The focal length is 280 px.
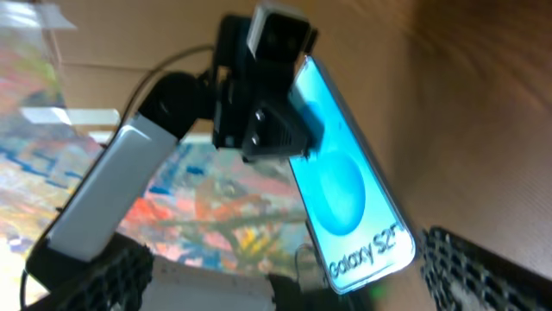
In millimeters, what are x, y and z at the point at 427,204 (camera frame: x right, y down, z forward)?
(190, 62, 344)

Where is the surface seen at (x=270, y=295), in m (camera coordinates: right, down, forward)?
(-0.004, 0.222, 0.437)

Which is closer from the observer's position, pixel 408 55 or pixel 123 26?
pixel 408 55

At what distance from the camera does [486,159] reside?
0.273 meters

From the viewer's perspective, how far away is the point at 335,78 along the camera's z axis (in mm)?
566

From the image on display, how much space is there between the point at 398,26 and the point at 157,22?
1.756ft

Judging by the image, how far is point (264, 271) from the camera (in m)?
1.539

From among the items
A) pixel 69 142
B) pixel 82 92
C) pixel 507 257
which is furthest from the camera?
pixel 69 142

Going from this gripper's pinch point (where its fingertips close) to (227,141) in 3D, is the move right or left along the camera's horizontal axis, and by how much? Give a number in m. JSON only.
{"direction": "left", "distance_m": 0.042}

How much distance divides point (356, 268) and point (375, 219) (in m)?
0.030

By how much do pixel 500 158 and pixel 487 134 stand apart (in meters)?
0.026

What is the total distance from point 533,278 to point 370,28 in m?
0.463

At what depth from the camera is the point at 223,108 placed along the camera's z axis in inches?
9.33

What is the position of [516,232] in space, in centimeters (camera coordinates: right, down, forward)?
(21.7, 7.0, 24.8)

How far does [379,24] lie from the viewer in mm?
429

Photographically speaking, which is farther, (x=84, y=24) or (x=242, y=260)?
(x=242, y=260)

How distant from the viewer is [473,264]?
0.230 feet

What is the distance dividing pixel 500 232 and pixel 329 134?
8.51 inches

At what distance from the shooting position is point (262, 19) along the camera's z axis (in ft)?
0.710

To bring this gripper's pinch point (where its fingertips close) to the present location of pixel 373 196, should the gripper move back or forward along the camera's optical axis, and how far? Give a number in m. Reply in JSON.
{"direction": "forward", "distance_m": 0.048}

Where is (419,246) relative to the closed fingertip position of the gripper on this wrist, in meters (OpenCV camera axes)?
(0.064, 0.006, 0.027)

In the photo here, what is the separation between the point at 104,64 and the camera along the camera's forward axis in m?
0.687

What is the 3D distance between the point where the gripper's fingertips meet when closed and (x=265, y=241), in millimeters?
1321

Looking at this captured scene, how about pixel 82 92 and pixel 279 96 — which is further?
pixel 82 92

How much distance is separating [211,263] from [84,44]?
1.093 meters

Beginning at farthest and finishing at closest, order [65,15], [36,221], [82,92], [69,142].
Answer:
[36,221] > [69,142] > [82,92] > [65,15]

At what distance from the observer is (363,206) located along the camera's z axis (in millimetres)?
148
